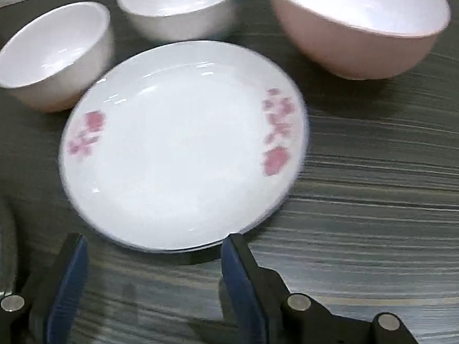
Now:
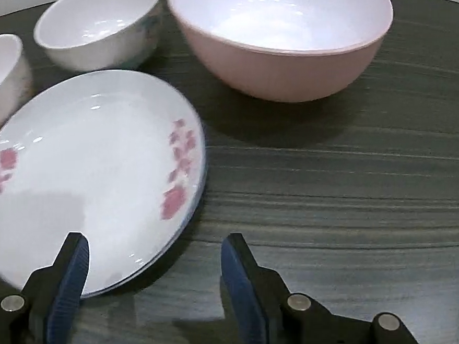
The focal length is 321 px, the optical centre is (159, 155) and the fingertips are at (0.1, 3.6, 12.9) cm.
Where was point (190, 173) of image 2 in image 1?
[290, 135]
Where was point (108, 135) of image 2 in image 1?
[201, 101]
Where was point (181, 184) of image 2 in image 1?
[281, 145]
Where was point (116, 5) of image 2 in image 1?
out of view
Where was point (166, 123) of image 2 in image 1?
[259, 91]
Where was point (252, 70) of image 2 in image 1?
[341, 44]
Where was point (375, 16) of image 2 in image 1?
[436, 12]
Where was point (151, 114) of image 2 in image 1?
[244, 83]
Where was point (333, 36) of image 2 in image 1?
[403, 24]
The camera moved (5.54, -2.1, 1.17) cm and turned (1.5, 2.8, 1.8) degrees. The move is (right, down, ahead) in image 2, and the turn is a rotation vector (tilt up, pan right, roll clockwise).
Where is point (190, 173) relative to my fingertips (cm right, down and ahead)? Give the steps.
Same point in image 1: (290, 135)
Lens distortion: too large to triangulate
Depth ≈ 18.5 cm
Right of the camera = (x − centre x) × depth ÷ focal length = (190 − 159) × 18.5 ÷ 321 = 1.8 cm
Down from the camera = (y − centre y) × depth ÷ focal length = (173 − 155) × 18.5 ÷ 321 = 1.0 cm
Offset = (right, down, depth) − fingertips = (1.8, 1.0, 18.5) − (0.1, 3.6, 12.9) = (1.7, -2.6, 5.6) cm
Is that point where the fingertips would close? no
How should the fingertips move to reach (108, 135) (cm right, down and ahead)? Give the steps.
Same point in image 1: (201, 101)
Lens distortion: small
With the camera's turn undone = (201, 101) rotated by (-1.5, -2.8, -1.8) degrees = (183, 109)
Shift in x = 183 − 108 = 75 px
Pixels from centre = 183 − 159 = 24 px
Depth = (focal length × move right − pixels from centre × move ahead) ÷ shift = (321 × 5.54 − 24 × 1.17) ÷ 75 = (1778.34 − 28.08) ÷ 75 = 1750.26 ÷ 75 = 23.3 cm
Right of the camera = (x − centre x) × depth ÷ focal length = (108 − 159) × 23.3 ÷ 321 = -3.7 cm
Down from the camera = (y − centre y) × depth ÷ focal length = (135 − 155) × 23.3 ÷ 321 = -1.5 cm
Offset = (right, down, depth) − fingertips = (-3.7, -1.5, 23.3) − (0.1, 3.6, 12.9) = (-3.8, -5.1, 10.4) cm
Is that point where the fingertips would close? no
